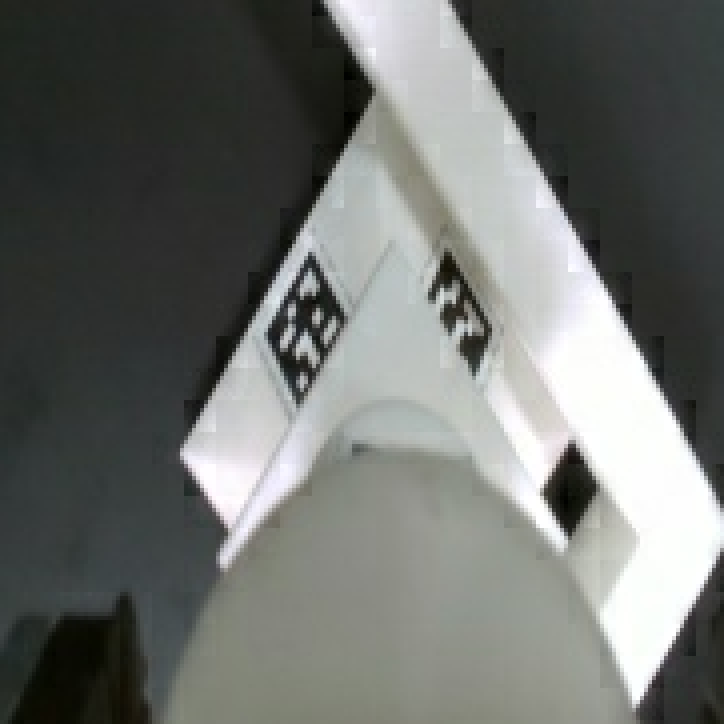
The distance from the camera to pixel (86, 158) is 19.4 cm.
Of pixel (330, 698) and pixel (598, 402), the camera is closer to pixel (330, 698).
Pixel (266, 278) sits 19.9 cm from the camera.
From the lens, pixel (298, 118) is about 19.5 cm away.
